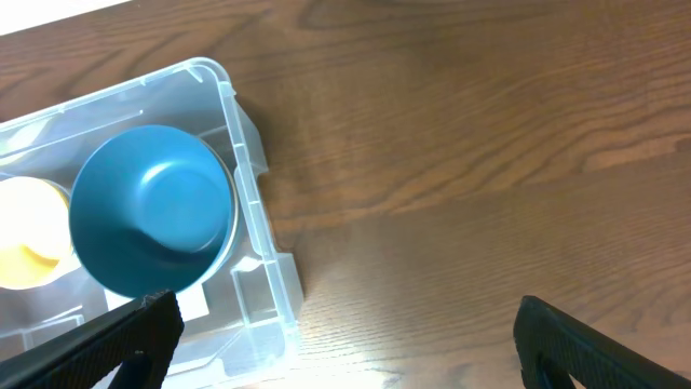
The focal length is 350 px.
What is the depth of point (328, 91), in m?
0.429
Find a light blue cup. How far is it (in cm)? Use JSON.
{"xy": [154, 200], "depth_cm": 39.5}
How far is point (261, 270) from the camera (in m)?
0.412
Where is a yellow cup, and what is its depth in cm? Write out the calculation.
Pixel: (37, 253)
Edge pixels: (39, 179), (39, 285)
Size in the image = 285 - 179 = 106 px
Actual size ≈ 11.8 cm
Distance = focal length × actual size / size in the image = 350 × 11.8 / 106 = 39.0 cm
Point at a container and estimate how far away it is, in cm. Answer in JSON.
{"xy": [243, 311], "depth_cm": 41.3}
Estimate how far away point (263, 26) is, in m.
0.444
